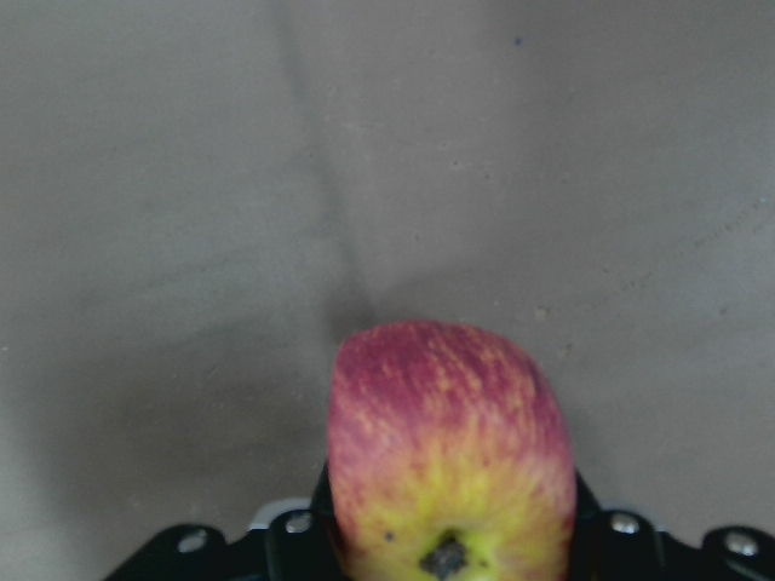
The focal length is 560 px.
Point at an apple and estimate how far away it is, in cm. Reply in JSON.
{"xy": [453, 475], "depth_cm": 10.4}
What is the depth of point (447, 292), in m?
0.157
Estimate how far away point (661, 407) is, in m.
0.166
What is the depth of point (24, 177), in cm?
14.6
